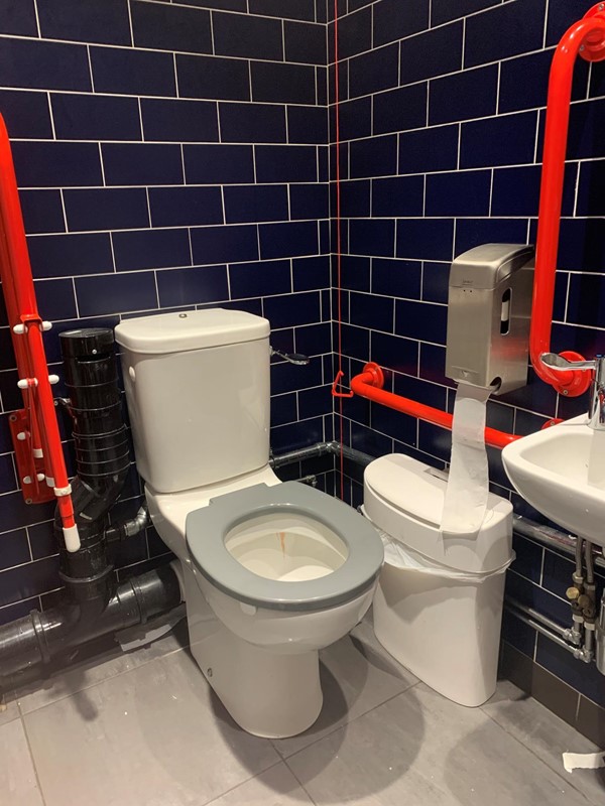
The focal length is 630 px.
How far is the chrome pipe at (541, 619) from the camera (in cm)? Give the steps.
Edge pixels: (506, 606), (579, 639)
Physical size ≈ 19.3 cm
Apparent size = √((579 − 506)² + (639 − 606)²) = 80 px
Distance = focal length × physical size / apparent size = 630 × 19.3 / 80 = 152.0 cm
